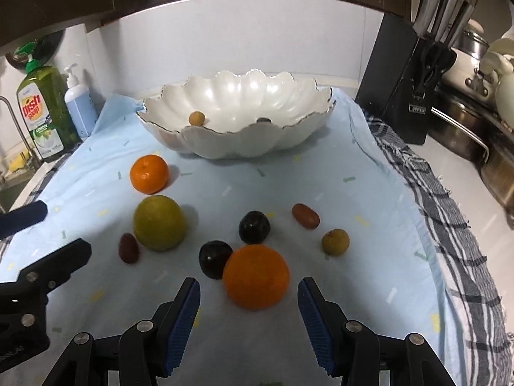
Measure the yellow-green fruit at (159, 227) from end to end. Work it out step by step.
Real size ≈ 4.7 cm
Edges: (159, 195), (159, 251)
Size in the image = 251 - 195 = 56 px
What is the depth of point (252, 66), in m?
0.387
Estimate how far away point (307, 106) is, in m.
0.316
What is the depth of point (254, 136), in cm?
21.1
